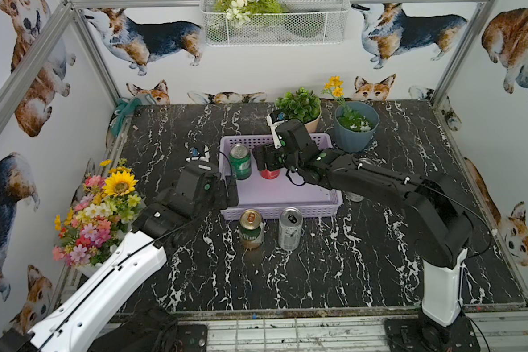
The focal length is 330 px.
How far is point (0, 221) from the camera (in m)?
0.697
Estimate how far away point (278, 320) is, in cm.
80.1
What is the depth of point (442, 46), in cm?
110.6
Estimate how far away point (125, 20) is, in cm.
100.8
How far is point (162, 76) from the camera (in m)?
1.168
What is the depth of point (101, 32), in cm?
103.9
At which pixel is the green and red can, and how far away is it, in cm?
(250, 226), 82.4 cm
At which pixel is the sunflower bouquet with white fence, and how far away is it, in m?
(107, 208), 0.779 m
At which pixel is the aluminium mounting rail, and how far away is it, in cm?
(234, 340), 76.4 cm
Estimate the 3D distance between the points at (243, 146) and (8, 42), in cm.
60.5
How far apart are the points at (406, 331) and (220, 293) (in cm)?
44.0
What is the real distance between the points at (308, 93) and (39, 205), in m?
0.792
